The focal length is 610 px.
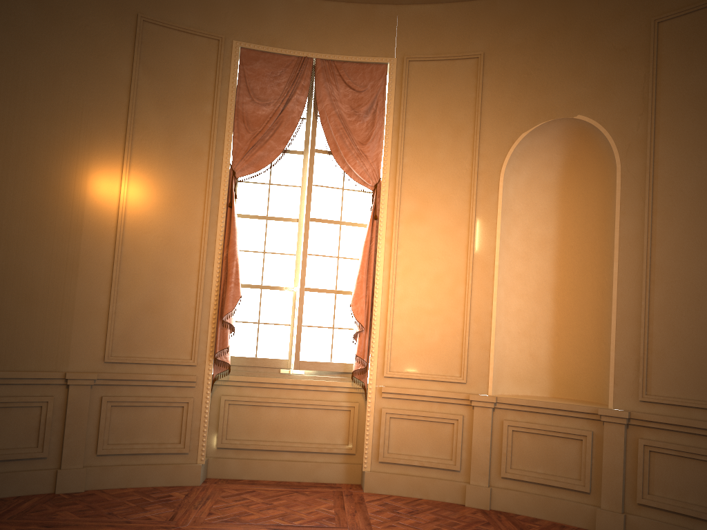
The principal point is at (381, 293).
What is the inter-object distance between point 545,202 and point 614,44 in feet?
4.36

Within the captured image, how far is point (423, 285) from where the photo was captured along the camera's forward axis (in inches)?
205

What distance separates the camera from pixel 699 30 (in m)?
4.30

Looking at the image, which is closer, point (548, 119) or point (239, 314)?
point (548, 119)

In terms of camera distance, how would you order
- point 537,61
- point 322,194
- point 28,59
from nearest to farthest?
point 28,59 < point 537,61 < point 322,194

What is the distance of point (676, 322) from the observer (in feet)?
13.9

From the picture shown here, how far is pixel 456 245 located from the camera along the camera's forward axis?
5169 mm

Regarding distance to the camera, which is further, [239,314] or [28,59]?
[239,314]

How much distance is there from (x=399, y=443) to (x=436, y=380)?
62 centimetres

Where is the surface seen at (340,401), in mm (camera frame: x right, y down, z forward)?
(-365, 961, 5443)

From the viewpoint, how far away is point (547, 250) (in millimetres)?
5279

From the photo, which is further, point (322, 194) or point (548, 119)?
point (322, 194)

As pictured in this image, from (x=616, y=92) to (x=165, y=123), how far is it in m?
3.59

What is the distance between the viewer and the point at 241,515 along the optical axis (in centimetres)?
427

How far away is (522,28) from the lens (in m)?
5.13

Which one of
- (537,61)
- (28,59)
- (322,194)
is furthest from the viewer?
(322,194)

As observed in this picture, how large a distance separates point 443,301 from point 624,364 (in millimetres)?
1499

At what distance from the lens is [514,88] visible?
511 centimetres

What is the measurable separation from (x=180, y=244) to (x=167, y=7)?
1970 mm

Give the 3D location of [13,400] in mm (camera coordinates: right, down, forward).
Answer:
(-2628, 766, 4369)

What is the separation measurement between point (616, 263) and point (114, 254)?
3.85 m

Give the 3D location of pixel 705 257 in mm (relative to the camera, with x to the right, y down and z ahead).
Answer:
(2180, -239, 4125)

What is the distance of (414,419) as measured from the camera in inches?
202
